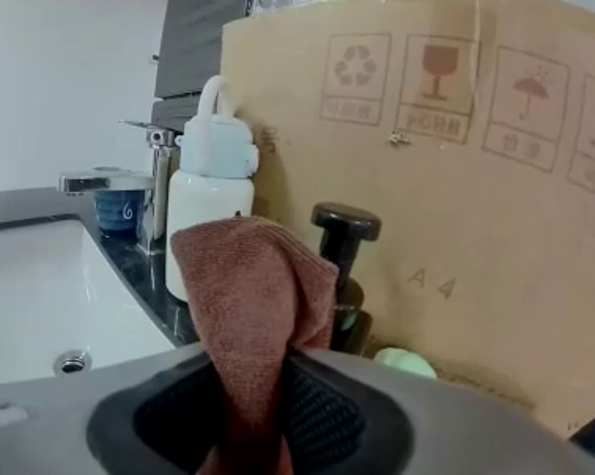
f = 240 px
Query: What's the extra depth of pixel (x=227, y=63) beyond pixel (x=303, y=93)?
Result: My estimate is 3 cm.
Query: Measure how far the reddish-brown cloth at pixel (x=249, y=301) and pixel (x=391, y=118) are from each other.
Result: It's about 16 cm.
Query: Please compute the straight-line distance between pixel (x=129, y=309) and pixel (x=303, y=93).
Result: Estimated: 28 cm.
Query: How much deeper does pixel (x=129, y=309) sit in the image than pixel (x=391, y=118)?
Result: by 6 cm
Query: Hey, which is nearer the camera, the reddish-brown cloth at pixel (x=249, y=301) or pixel (x=181, y=139)?
Result: The reddish-brown cloth at pixel (x=249, y=301) is nearer.
Query: Guess how far pixel (x=280, y=81) is from the lens.
Result: Roughly 19 cm.
Query: Would you say pixel (x=236, y=246) lies more than 4 cm from where the camera is? True or false?
Result: true
